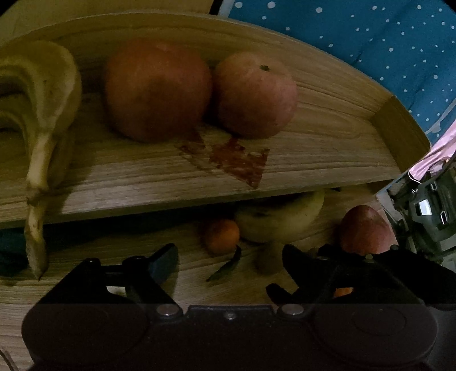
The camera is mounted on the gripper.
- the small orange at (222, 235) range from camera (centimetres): 16.2
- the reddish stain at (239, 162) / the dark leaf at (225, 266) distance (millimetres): 85
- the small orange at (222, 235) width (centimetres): 3.0
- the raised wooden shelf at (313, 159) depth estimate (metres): 0.173
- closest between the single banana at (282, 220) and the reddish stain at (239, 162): reddish stain
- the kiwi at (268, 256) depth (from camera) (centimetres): 17.3
